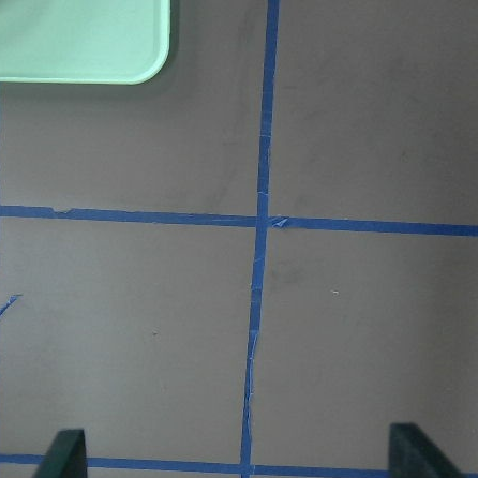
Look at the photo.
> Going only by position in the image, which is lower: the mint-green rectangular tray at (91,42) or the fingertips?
The fingertips
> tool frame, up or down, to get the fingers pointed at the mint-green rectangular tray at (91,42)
Up
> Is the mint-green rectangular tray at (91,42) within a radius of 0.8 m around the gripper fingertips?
Yes
